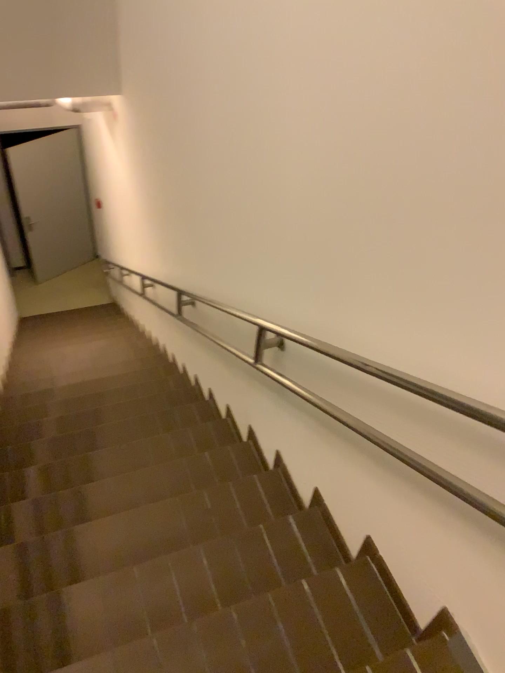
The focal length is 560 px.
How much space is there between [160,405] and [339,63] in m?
2.34

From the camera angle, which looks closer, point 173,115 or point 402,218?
point 402,218

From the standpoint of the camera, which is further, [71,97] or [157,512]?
[71,97]

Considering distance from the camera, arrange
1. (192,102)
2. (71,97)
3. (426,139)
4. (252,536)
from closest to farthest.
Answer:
(426,139)
(252,536)
(192,102)
(71,97)

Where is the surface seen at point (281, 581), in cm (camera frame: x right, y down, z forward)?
(9, 74, 164)

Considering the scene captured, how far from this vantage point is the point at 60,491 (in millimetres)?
2318

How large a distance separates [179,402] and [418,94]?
2483mm

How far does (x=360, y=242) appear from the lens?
1.33m

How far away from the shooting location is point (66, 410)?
333cm

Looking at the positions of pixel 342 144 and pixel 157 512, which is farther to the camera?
pixel 157 512

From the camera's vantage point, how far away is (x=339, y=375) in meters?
1.57

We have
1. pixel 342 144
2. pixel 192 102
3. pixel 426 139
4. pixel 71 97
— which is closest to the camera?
pixel 426 139

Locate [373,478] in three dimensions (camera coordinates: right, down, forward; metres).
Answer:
(0.33, 0.40, 1.50)

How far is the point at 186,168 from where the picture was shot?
262cm

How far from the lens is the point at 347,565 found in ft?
5.26

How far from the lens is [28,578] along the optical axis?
1.82 metres

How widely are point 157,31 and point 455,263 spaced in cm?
218

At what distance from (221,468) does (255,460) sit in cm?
15

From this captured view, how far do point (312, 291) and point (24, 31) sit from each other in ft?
9.77

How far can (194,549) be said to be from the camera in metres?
1.81

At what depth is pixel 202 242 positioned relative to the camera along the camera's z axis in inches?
103

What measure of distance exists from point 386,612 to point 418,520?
334 mm

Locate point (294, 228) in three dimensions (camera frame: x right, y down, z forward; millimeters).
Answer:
(128, -299, 1657)
